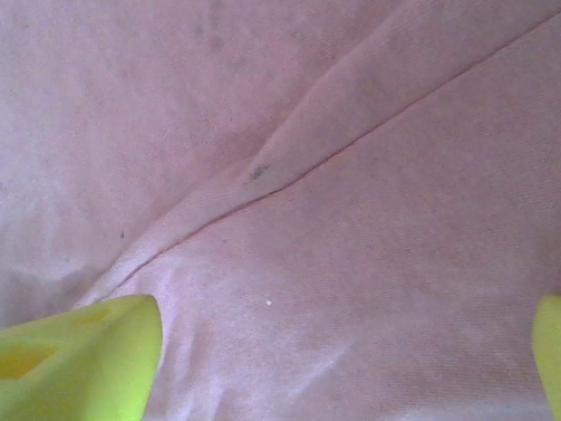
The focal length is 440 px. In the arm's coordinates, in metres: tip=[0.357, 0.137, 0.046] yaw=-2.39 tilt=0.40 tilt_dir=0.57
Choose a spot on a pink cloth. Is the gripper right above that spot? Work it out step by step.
Pink cloth: pixel (349, 123)
Where the gripper would land: (385, 251)
Gap right in the picture ≈ -0.010 m
Gap up in the picture ≈ 0.034 m
Picture right, in the arm's axes = (cos(yaw), sin(yaw)) = (cos(-2.39), sin(-2.39)) = (-0.731, -0.683)
Picture up, in the arm's axes = (-sin(yaw), cos(yaw)) = (0.683, -0.731)
Move = gap right × picture right + gap up × picture up = -0.010 × (-0.731, -0.683) + 0.034 × (0.683, -0.731) = (0.031, -0.018) m
New position = tip + move = (0.357, 0.137) + (0.031, -0.018) = (0.388, 0.119) m
Distance to move = √(0.031² + (-0.018)²) = 0.036 m
Lined up (within 0.02 m)? 0.036 ≥ 0.02, so no
